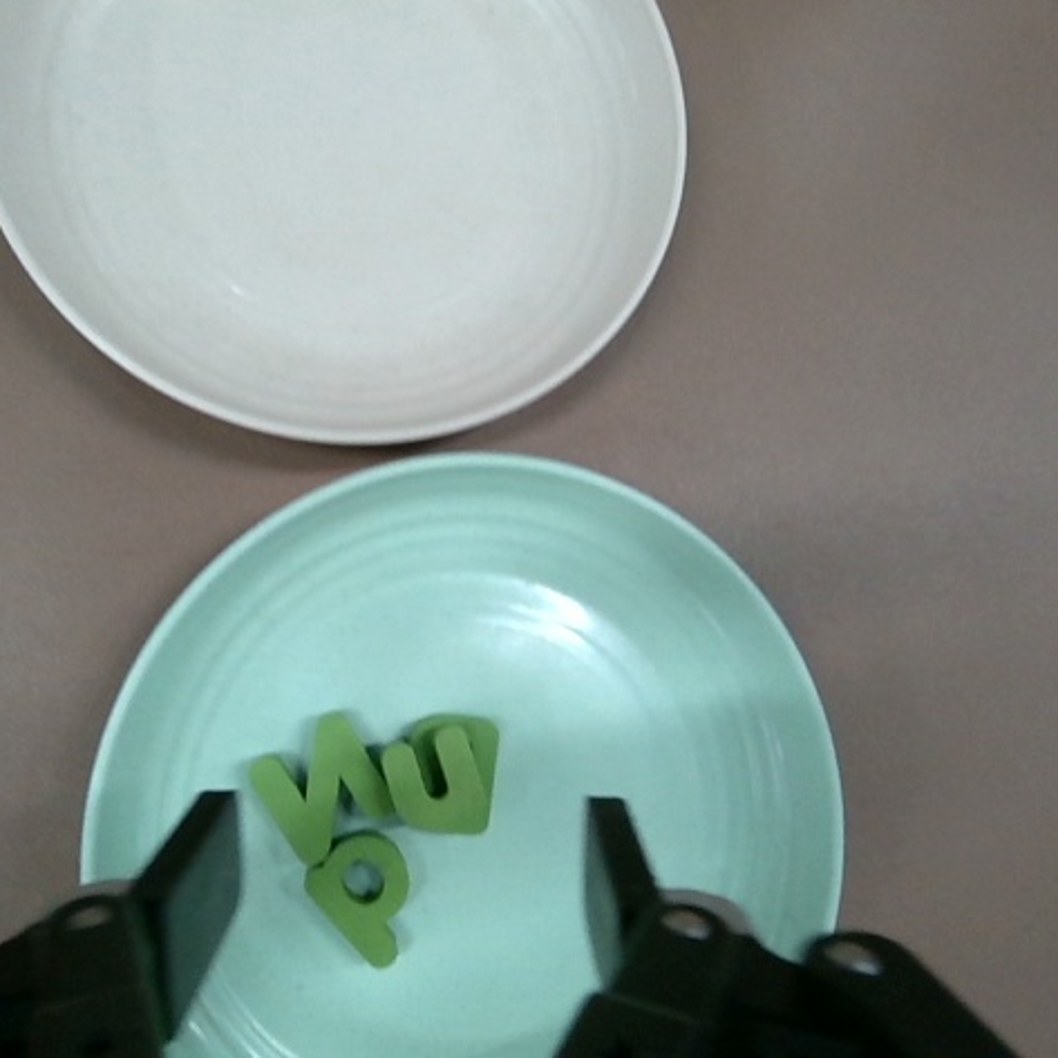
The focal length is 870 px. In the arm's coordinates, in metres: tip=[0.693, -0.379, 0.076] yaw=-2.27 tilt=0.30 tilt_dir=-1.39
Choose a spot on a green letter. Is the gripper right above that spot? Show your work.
Green letter: pixel (341, 761)
Going straight down, the gripper lands at: (379, 801)
Gap right in the picture ≈ -0.010 m
Gap up in the picture ≈ 0.010 m
Picture right, in the arm's axes = (cos(yaw), sin(yaw)) = (cos(-2.27), sin(-2.27)) = (-0.644, -0.765)
Picture up, in the arm's axes = (-sin(yaw), cos(yaw)) = (0.765, -0.644)
Move = gap right × picture right + gap up × picture up = -0.010 × (-0.644, -0.765) + 0.010 × (0.765, -0.644) = (0.014, 0.001) m
Goal = tip + move = (0.693, -0.379) + (0.014, 0.001) = (0.707, -0.378) m
Length of the move = √(0.014² + 0.001²) = 0.014 m
Lined up (within 0.02 m)? 0.014 < 0.02, so yes
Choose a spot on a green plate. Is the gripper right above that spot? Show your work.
Green plate: pixel (526, 593)
Going straight down, the gripper lands at: (379, 801)
Gap right in the picture ≈ 0.043 m
Gap up in the picture ≈ 0.054 m
Picture right, in the arm's axes = (cos(yaw), sin(yaw)) = (cos(-2.27), sin(-2.27)) = (-0.644, -0.765)
Picture up, in the arm's axes = (-sin(yaw), cos(yaw)) = (0.765, -0.644)
Move = gap right × picture right + gap up × picture up = 0.043 × (-0.644, -0.765) + 0.054 × (0.765, -0.644) = (0.014, -0.068) m
Goal = tip + move = (0.693, -0.379) + (0.014, -0.068) = (0.707, -0.447) m
Length of the move = √(0.014² + (-0.068)²) = 0.069 m
Lined up (within 0.02 m)? 0.069 ≥ 0.02, so no
